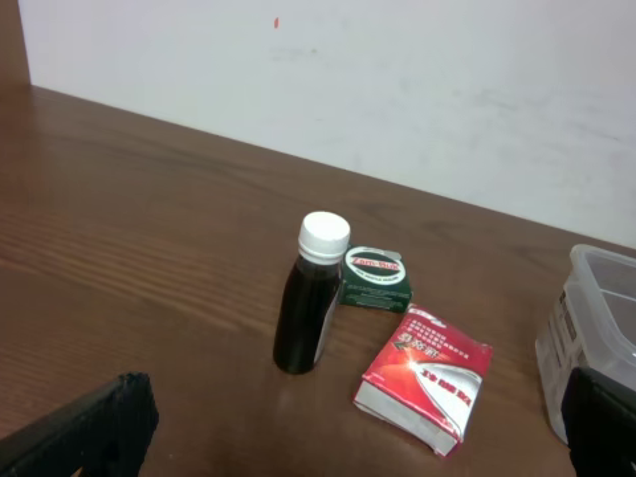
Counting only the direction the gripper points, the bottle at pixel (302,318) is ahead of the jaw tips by 15.2 centimeters.
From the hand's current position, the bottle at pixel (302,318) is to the left.
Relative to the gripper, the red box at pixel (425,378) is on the right.
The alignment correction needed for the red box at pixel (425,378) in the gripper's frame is 5.0 centimeters right and 13.0 centimeters down.
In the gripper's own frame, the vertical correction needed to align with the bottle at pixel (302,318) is 9.2 centimeters down.
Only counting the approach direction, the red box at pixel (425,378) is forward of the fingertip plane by 13.9 centimeters.
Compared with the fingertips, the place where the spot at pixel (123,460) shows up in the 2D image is lower.
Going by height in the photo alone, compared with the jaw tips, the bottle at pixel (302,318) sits higher.
